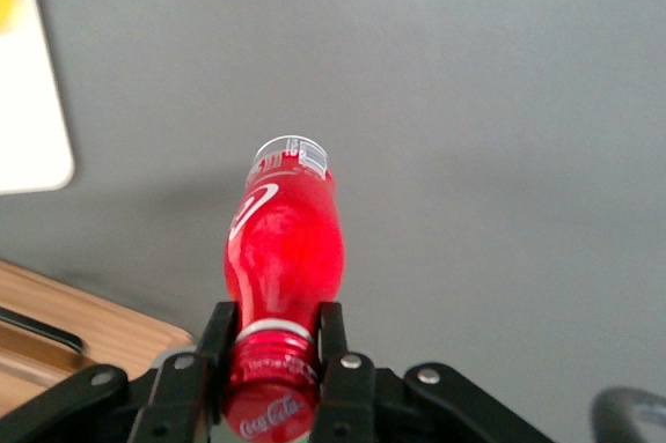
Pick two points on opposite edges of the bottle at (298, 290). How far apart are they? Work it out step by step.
Actual size ≈ 4.0 cm
Edge pixels: (228, 290), (337, 290)
Size in the image = 337 - 228 = 109 px
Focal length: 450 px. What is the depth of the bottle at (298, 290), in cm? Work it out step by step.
Depth = focal length · actual size / size in the image = 450 · 4.0 / 109 = 16.5 cm
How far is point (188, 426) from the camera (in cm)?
8.2
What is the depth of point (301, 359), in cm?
12.3
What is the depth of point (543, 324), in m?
0.608
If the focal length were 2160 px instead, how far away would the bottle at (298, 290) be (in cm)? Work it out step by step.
Depth = focal length · actual size / size in the image = 2160 · 4.0 / 109 = 79.3 cm
